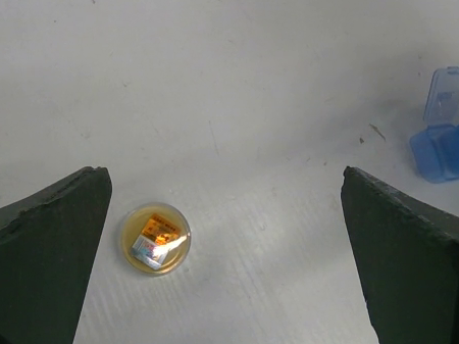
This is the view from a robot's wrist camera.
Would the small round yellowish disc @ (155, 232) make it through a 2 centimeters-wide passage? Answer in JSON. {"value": false}
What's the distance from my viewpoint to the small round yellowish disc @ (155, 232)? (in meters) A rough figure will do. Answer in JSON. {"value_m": 0.21}
